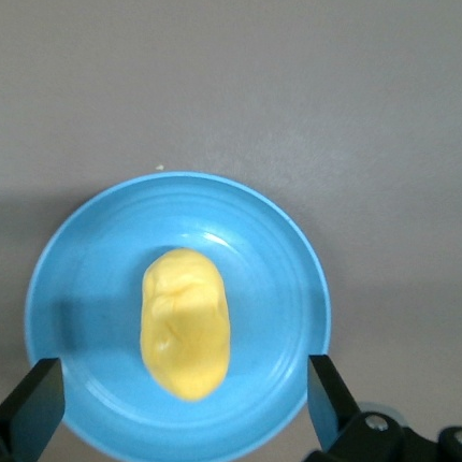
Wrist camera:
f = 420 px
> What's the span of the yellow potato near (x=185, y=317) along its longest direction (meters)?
About 0.087 m
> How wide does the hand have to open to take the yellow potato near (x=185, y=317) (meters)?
About 0.051 m
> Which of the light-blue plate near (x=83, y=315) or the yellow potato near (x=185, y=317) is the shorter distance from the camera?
The yellow potato
